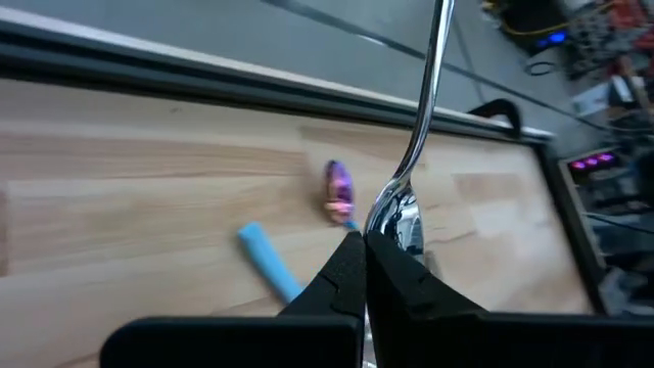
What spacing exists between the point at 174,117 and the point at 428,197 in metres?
0.26

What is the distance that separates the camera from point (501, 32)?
396.6 cm

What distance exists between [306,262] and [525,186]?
1.555ft

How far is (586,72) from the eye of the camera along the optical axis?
472.6 centimetres

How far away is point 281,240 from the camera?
0.759 ft

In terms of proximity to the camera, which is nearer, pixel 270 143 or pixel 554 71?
pixel 270 143

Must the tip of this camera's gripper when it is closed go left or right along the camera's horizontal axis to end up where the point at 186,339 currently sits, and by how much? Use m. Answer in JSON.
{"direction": "left", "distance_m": 0.025}

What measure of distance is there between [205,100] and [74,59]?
0.243 feet

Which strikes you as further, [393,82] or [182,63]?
[393,82]

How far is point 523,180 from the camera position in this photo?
0.56m

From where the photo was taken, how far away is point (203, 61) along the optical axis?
224mm

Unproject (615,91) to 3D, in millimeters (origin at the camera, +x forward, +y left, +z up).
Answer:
(4549, -3973, 1329)

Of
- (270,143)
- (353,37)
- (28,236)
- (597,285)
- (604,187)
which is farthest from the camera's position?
(604,187)

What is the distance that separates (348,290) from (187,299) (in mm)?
149

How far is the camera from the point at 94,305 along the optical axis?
15.7cm

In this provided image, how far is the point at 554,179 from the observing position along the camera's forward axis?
62.5cm

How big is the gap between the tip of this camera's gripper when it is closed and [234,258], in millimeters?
122

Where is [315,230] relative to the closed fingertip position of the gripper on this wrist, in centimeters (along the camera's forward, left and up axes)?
(14.3, 2.1, -1.4)

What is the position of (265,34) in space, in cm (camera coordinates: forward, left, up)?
(151.1, 29.7, 70.1)

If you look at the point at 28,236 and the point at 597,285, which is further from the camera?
the point at 597,285

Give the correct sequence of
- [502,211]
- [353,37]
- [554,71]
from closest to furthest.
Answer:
[502,211]
[353,37]
[554,71]

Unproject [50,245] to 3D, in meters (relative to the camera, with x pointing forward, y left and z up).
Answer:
(0.153, 0.131, -0.028)

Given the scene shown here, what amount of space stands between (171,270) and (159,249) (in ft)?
0.04

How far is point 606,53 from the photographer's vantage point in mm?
4505

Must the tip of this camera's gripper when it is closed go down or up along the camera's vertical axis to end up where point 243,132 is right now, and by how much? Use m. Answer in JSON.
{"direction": "up", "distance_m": 0.059}

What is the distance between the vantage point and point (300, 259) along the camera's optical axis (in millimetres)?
237

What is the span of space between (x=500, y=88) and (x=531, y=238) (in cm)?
332.6
